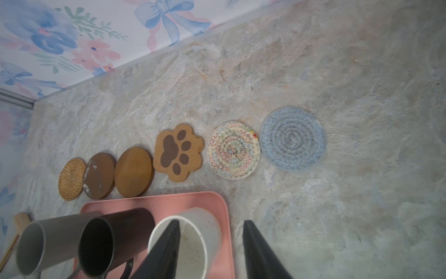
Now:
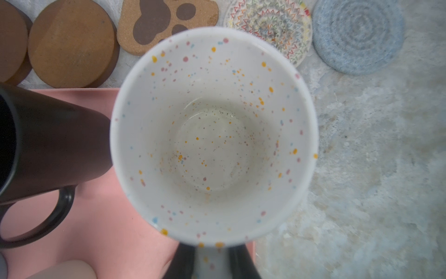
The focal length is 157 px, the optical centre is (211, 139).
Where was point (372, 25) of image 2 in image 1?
[300, 137]
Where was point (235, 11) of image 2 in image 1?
[212, 141]
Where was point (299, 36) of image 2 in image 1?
[251, 151]
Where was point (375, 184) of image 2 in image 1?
[330, 258]
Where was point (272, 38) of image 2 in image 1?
[235, 155]
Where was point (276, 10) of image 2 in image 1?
[235, 137]
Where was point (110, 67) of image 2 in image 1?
[150, 182]
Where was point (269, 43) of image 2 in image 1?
[233, 158]
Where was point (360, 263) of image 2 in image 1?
out of view
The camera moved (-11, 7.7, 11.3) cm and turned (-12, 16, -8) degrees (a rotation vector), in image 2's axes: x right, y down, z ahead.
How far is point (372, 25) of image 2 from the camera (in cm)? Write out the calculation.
Same point in image 1: (300, 137)
Lens distortion: small, but non-square pixels can throw off triangulation
Depth by eye ≈ 18.0 cm
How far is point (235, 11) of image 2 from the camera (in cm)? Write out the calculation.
Same point in image 1: (212, 141)
Lens distortion: small, but non-square pixels can throw off triangulation
Depth by eye ≈ 18.6 cm
